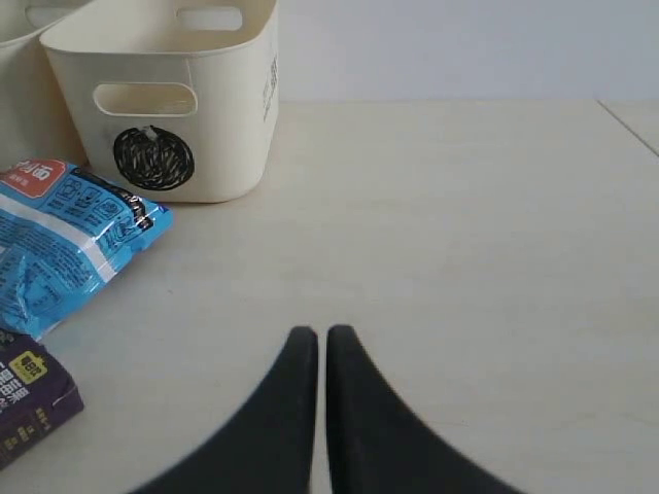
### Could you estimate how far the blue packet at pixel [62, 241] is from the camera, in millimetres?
351 millimetres.

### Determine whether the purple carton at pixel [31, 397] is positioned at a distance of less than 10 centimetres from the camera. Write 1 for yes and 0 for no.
0

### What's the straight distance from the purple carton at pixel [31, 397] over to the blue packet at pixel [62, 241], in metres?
0.113 metres.

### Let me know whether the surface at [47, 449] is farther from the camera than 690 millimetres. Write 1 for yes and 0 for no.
0

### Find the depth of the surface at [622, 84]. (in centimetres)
64.9 centimetres.

